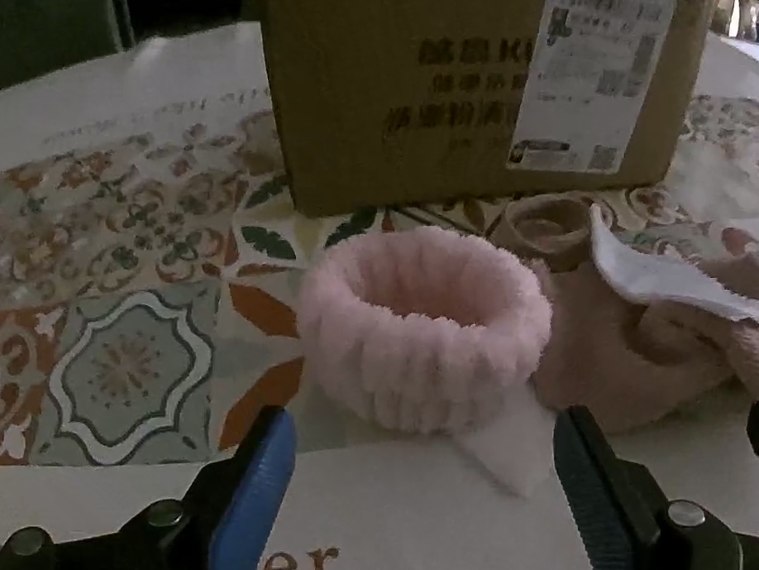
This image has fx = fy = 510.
Which way the cardboard box at x=441, y=56 moves to reach the white paper at x=611, y=4, left or right in the image: right.
Given the location of the pink cloth at x=422, y=325, the move that brings the cardboard box at x=441, y=56 there in camera terms is 1 centimeter to the left, 12 centimeters down and 7 centimeters back.
the on-screen vertical direction for getting the white paper at x=611, y=4 to the pink cloth at x=422, y=325 is down
